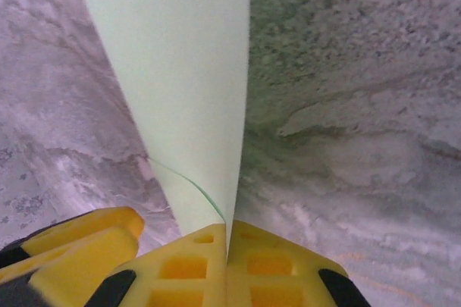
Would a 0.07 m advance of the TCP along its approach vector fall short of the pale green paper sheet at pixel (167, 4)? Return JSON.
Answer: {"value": false}
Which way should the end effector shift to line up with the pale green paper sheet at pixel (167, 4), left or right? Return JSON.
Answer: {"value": "left"}
